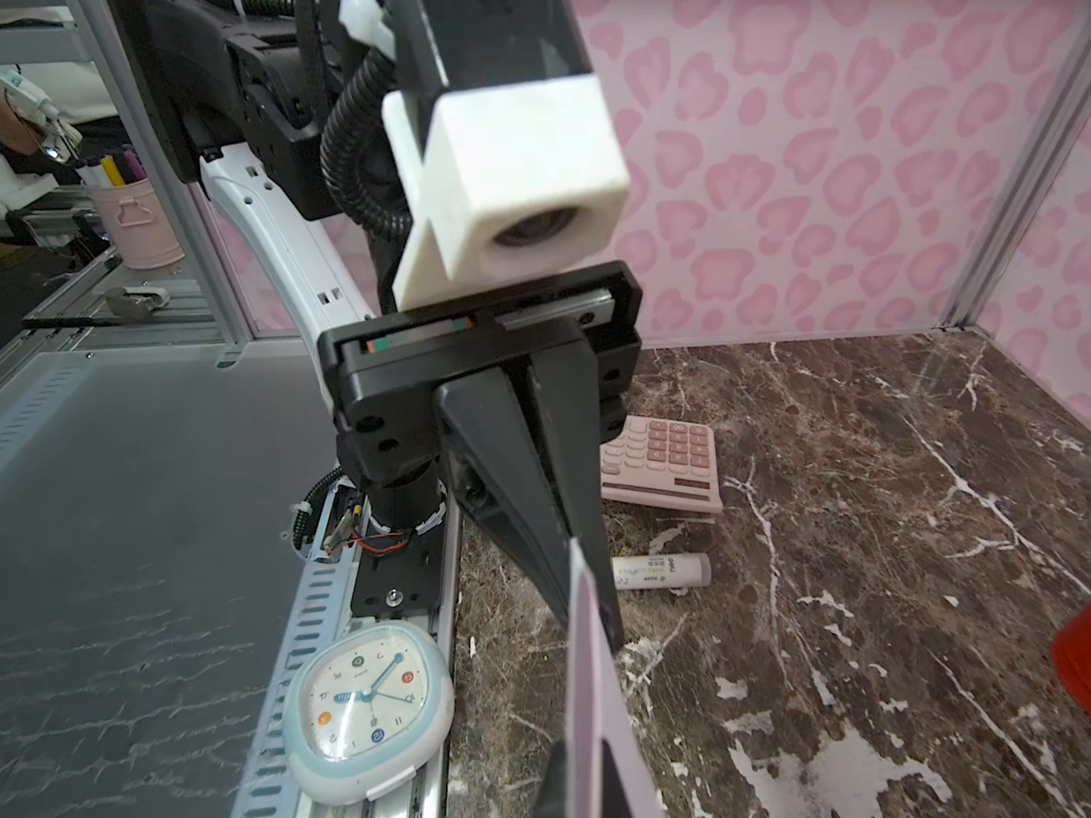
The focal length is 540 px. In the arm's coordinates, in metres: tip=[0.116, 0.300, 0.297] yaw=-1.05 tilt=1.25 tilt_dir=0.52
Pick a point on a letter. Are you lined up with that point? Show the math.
Letter: at (591, 684)
Where the gripper would land if lowered straight down: below the image
Gap right in the image ≈ 0.003 m
Gap up in the image ≈ 0.005 m
Image right, in the arm's axes = (cos(yaw), sin(yaw)) = (cos(-1.05), sin(-1.05)) = (0.498, -0.867)
Image up, in the arm's axes = (-sin(yaw), cos(yaw)) = (0.867, 0.498)
Move = gap right · image right + gap up · image up = 0.003 · (0.498, -0.867) + 0.005 · (0.867, 0.498) = (0.006, 0.000) m
New position = tip + move = (0.116, 0.300) + (0.006, 0.000) = (0.122, 0.300) m
Distance to move = √(0.006² + 0.000²) = 0.006 m
Lined up (within 0.02 m)? 0.006 < 0.02, so yes
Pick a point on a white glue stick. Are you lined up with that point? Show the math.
White glue stick: at (662, 573)
Where the gripper would land if lowered straight down: below the image
Gap right in the image ≈ 0.075 m
Gap up in the image ≈ 0.195 m
Image right, in the arm's axes = (cos(yaw), sin(yaw)) = (cos(-1.05), sin(-1.05)) = (0.498, -0.867)
Image up, in the arm's axes = (-sin(yaw), cos(yaw)) = (0.867, 0.498)
Move = gap right · image right + gap up · image up = 0.075 · (0.498, -0.867) + 0.195 · (0.867, 0.498) = (0.206, 0.032) m
New position = tip + move = (0.116, 0.300) + (0.206, 0.032) = (0.322, 0.332) m
Distance to move = √(0.206² + 0.032²) = 0.208 m
Lined up (within 0.02 m)? 0.208 ≥ 0.02, so no
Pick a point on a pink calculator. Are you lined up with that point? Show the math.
Pink calculator: at (662, 461)
Where the gripper would land if lowered straight down: below the image
Gap right in the image ≈ 0.090 m
Gap up in the image ≈ 0.314 m
Image right, in the arm's axes = (cos(yaw), sin(yaw)) = (cos(-1.05), sin(-1.05)) = (0.498, -0.867)
Image up, in the arm's axes = (-sin(yaw), cos(yaw)) = (0.867, 0.498)
Move = gap right · image right + gap up · image up = 0.090 · (0.498, -0.867) + 0.314 · (0.867, 0.498) = (0.317, 0.078) m
New position = tip + move = (0.116, 0.300) + (0.317, 0.078) = (0.433, 0.378) m
Distance to move = √(0.317² + 0.078²) = 0.326 m
Lined up (within 0.02 m)? 0.326 ≥ 0.02, so no
